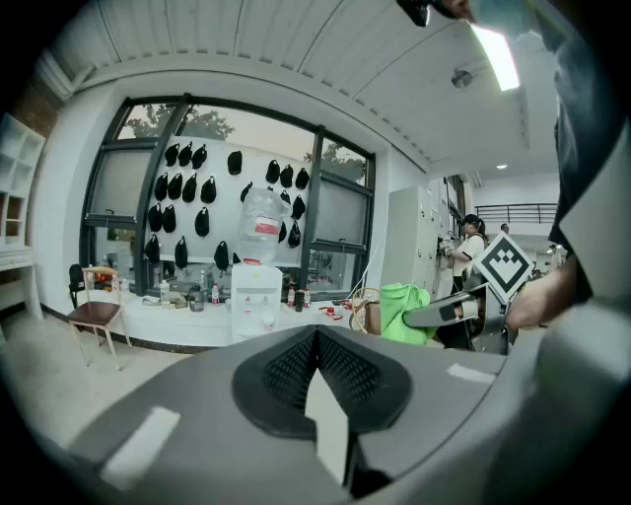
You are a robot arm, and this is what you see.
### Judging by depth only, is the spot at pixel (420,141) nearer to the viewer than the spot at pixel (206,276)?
nope

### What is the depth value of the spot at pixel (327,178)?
about 1.7 m

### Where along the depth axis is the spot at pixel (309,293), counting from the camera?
about 1.5 m

